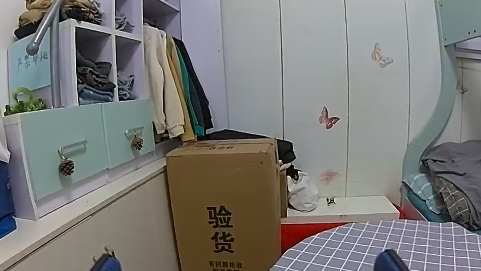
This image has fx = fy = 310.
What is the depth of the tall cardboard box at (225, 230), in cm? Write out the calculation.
Actual span ≈ 46.2 cm
Edges: (175, 233), (280, 227)
Apparent span = sqrt((280 - 175)^2 + (233 - 227)^2) = 105 px
Distance from the camera = focal length * actual span / apparent span = 310 * 46.2 / 105 = 136.4 cm
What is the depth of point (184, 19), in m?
1.724
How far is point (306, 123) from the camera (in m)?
1.848
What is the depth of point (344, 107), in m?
1.789
